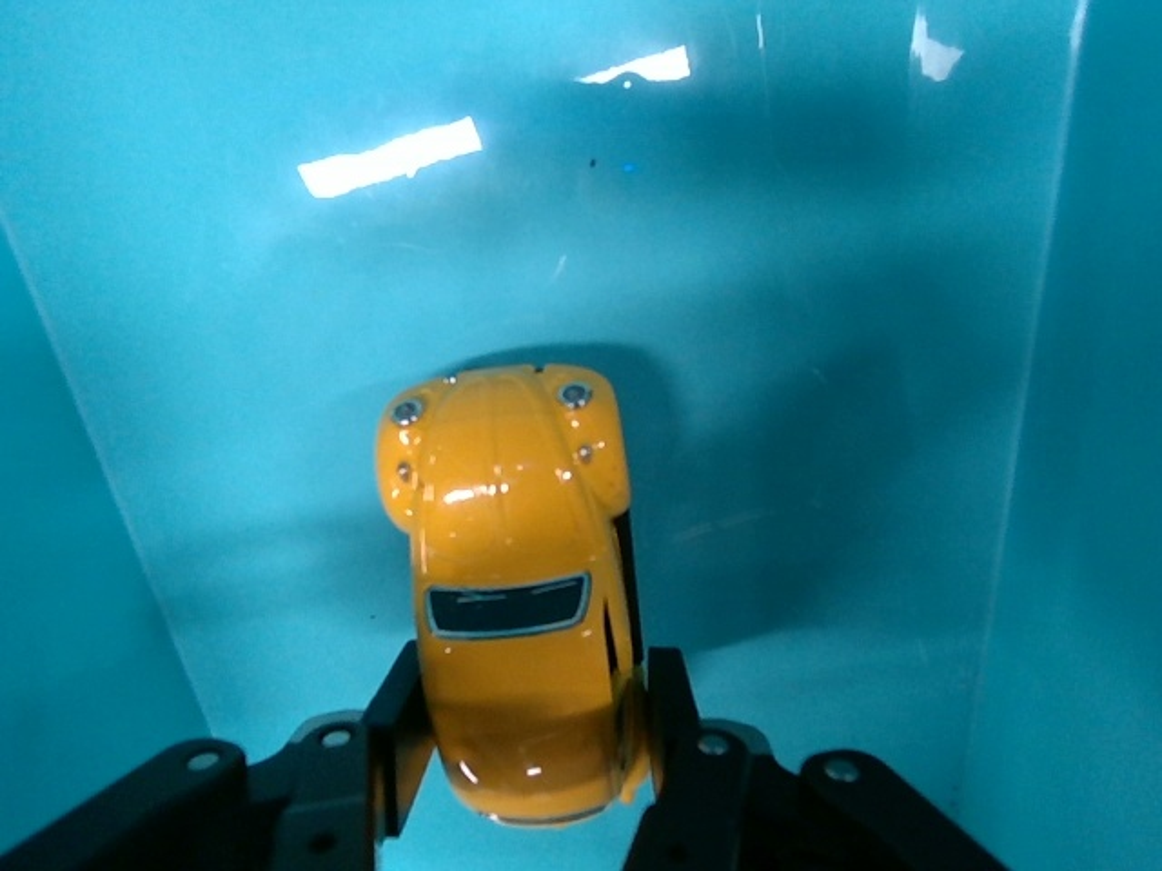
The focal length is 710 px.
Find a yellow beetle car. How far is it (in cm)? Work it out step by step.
Position in the image: (520, 601)
Edges: (484, 370), (565, 822)
Apparent size = √((565 - 484)² + (822 - 370)²) = 459 px
Actual size ≈ 8.8 cm
Depth = focal length · actual size / apparent size = 710 · 8.8 / 459 = 13.6 cm
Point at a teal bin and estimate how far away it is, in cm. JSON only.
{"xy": [854, 273], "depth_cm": 14.4}
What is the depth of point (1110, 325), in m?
0.129
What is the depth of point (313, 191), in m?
0.149
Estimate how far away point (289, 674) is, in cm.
20.3
